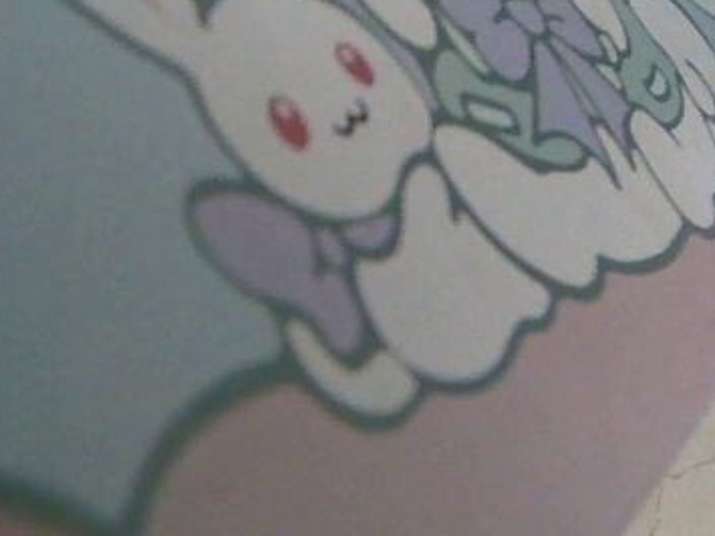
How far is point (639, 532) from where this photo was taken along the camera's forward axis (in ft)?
0.577

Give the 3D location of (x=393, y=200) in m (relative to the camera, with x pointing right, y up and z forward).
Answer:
(0.003, 0.005, 0.057)

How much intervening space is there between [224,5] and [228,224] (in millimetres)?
16

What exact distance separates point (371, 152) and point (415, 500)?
2.5 cm

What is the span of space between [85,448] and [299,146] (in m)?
0.024

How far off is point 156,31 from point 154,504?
0.096 feet

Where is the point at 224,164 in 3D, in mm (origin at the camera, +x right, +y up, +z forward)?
(-9, 7, 51)

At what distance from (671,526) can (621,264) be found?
141mm

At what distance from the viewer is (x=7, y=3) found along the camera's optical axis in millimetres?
46

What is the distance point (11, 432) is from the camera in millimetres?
40

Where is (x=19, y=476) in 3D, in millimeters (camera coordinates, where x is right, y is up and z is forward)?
(-17, -10, 39)

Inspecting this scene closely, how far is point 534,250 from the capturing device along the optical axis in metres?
0.064

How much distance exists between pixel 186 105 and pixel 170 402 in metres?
0.019

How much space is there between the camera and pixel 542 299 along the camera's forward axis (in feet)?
0.204

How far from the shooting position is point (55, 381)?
0.042 m

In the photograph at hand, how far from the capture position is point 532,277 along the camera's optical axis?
6.2 centimetres

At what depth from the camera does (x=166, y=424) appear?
44 mm

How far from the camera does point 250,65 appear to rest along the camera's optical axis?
0.054m
